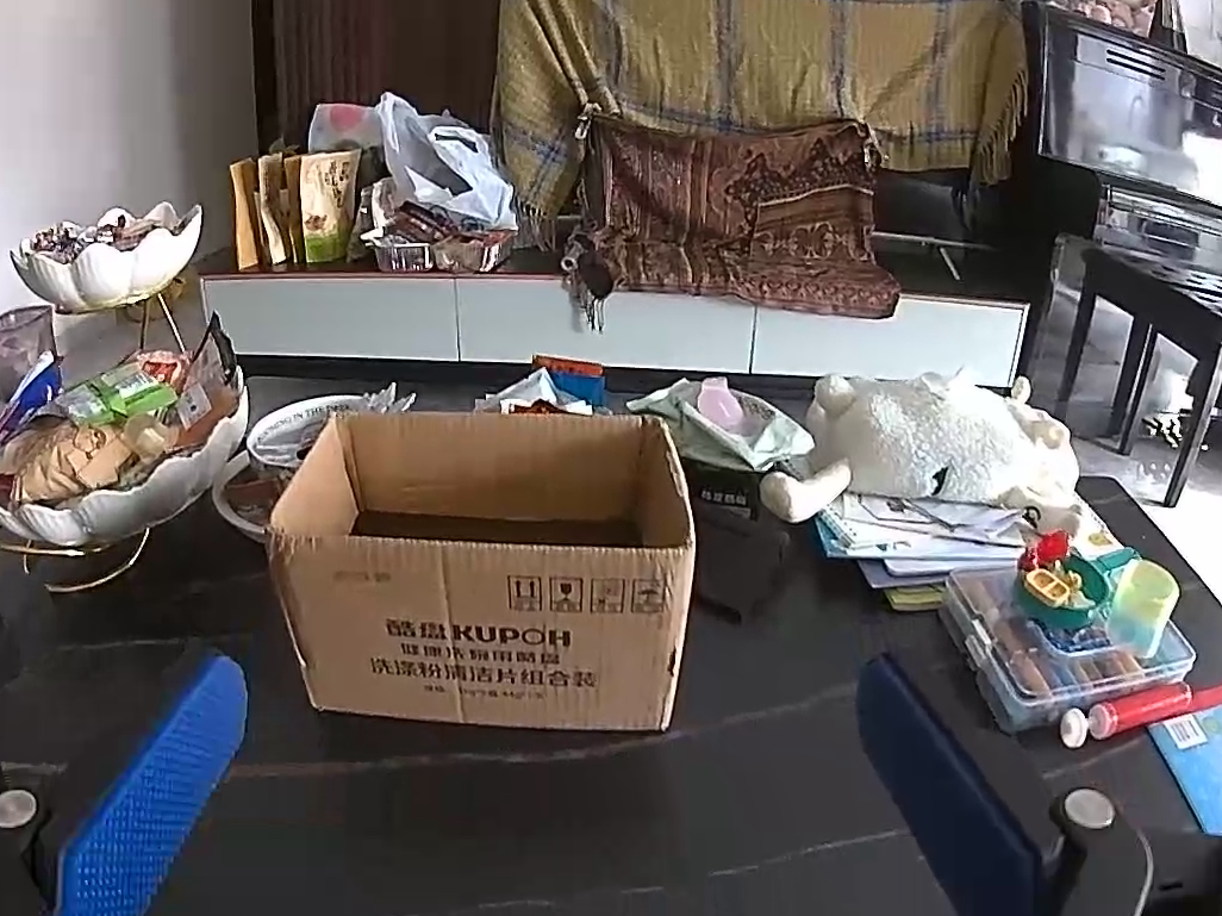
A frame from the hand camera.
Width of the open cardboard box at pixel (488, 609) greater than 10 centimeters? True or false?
True.
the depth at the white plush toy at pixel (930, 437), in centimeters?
57.8 centimeters.
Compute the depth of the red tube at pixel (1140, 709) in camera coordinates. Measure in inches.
14.7 inches.
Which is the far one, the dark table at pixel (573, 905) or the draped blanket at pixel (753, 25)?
The draped blanket.
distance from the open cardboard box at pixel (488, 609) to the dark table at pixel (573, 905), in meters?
0.172 meters.
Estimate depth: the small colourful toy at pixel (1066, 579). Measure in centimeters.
44.6 centimeters.
